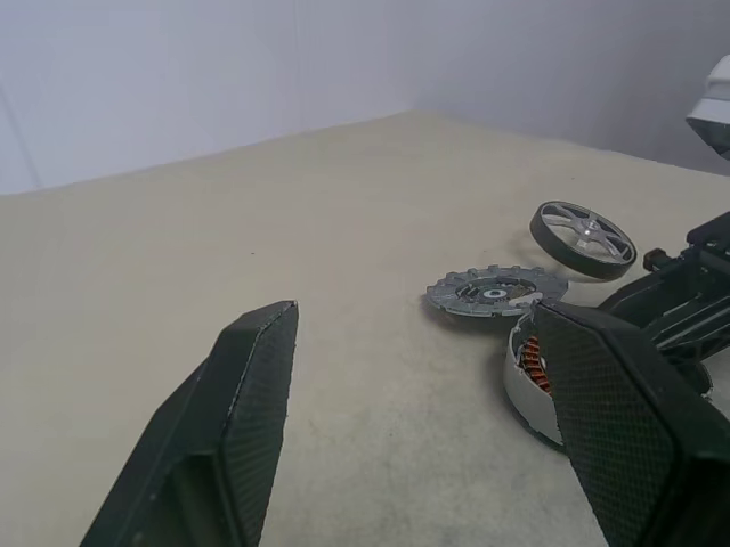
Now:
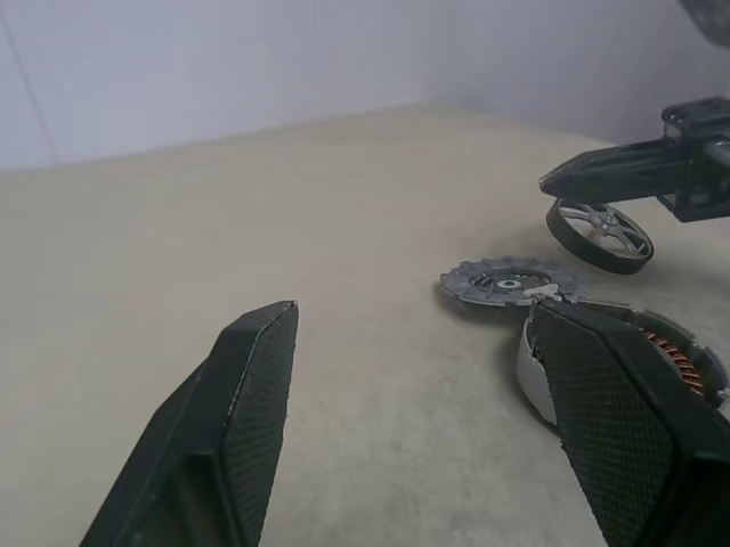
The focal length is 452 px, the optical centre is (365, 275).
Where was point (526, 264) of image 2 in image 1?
[511, 273]
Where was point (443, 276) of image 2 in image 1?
[429, 288]
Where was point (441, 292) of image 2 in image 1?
[428, 304]
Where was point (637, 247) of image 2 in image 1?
[620, 252]
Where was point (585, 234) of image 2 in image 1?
[568, 241]
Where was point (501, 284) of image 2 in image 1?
[487, 294]
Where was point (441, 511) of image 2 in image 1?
[433, 528]
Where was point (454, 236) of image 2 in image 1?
[439, 247]
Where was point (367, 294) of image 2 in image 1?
[354, 308]
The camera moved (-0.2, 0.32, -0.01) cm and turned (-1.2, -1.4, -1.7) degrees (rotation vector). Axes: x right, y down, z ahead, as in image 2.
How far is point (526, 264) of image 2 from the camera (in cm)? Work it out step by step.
In image 1: (511, 273)
Lens distortion: small
Without the rotation = (511, 273) rotated by (1.2, 1.4, 1.7) degrees = (523, 268)
Disparity in y = 268 - 264 = 4 px, too small to triangulate
Depth ≈ 30.1 cm
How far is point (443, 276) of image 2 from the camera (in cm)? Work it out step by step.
In image 1: (429, 288)
Lens distortion: small
Without the rotation = (429, 288) rotated by (1.2, 1.4, 1.7) degrees = (440, 281)
Disparity in y = 281 - 276 = 5 px, too small to triangulate
Depth ≈ 29.7 cm
